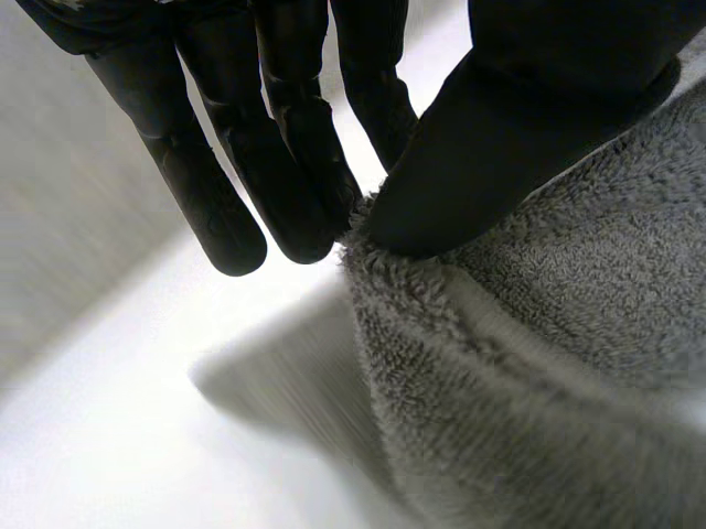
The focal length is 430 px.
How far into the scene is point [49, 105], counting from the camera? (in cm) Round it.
around 49 cm

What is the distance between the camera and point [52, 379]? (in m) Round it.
around 0.45 m

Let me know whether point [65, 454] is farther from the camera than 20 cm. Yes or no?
yes

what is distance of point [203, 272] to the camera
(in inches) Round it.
around 17 in

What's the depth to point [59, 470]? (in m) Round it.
around 0.35 m

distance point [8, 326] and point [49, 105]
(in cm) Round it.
around 28 cm

